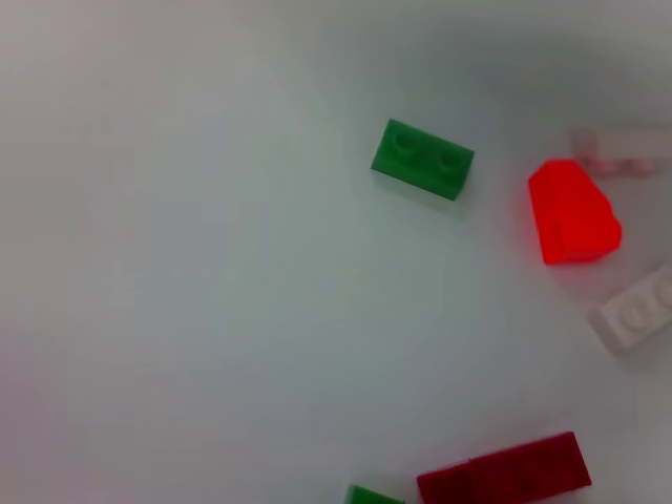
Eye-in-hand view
If the arm must grab whichever item is horizontally nearer the left edge of the image, which does it take, the bright red block at x=580, y=230 or the green block at x=414, y=156?
(a) the green block
(b) the bright red block
(a)
Does nudging the green block at x=414, y=156 toward the right edge of the picture mean closing in on the bright red block at x=580, y=230 sideways?
(a) no
(b) yes
(b)
